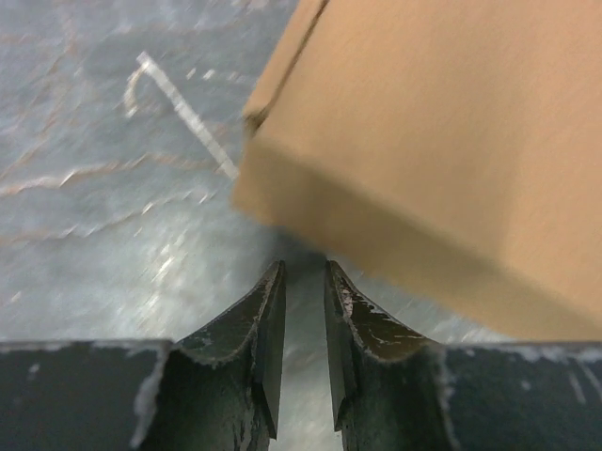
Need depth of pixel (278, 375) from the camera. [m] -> roughly 0.113 m
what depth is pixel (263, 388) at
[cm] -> roughly 7.9 cm
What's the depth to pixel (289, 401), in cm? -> roughly 15.1 cm
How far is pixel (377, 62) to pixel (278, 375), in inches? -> roughly 3.8 in
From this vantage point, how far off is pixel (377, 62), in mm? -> roughly 100 mm
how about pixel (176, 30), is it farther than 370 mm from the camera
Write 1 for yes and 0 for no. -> 0
